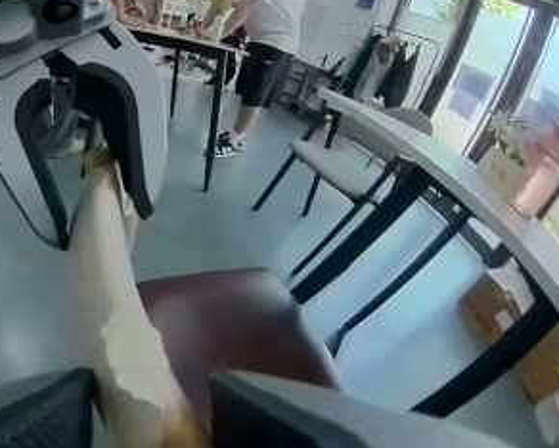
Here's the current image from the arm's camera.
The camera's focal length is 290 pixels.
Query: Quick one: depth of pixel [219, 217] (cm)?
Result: 144.2
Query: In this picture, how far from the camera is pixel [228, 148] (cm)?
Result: 207.4
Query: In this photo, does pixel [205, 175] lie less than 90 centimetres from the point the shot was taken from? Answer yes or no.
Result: No.
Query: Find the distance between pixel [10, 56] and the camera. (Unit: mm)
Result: 86
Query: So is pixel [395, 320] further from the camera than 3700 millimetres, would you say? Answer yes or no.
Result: No.
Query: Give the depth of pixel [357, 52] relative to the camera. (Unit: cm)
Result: 369.9
